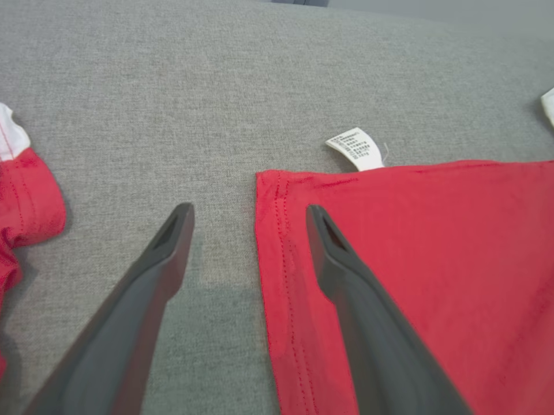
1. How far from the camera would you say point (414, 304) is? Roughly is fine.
16 centimetres.
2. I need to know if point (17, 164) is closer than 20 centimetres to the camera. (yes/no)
Yes.
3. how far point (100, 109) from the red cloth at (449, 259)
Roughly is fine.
22 centimetres.
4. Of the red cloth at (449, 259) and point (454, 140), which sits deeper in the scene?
Point (454, 140).
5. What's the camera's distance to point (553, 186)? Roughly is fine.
22 centimetres.
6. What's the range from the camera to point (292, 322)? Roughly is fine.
14 centimetres.
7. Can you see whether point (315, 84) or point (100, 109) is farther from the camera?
Point (315, 84).
